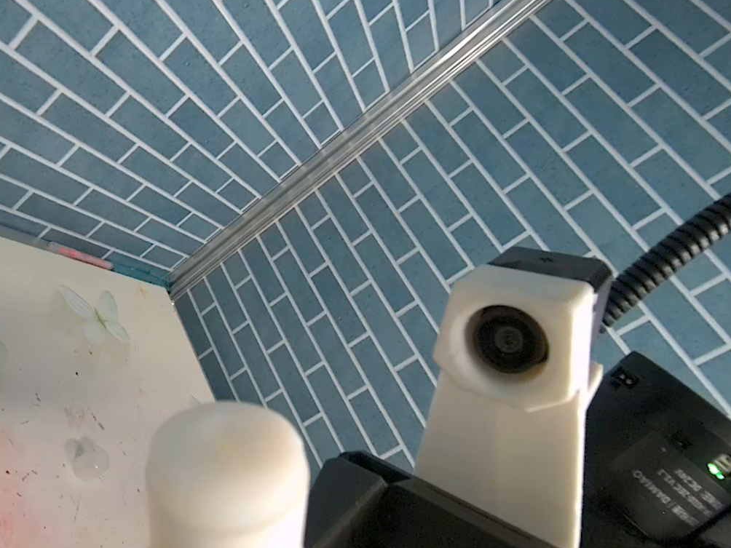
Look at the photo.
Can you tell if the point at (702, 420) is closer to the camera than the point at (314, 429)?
Yes
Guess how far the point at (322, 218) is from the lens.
82.1 cm
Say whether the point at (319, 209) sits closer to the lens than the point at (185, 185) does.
No
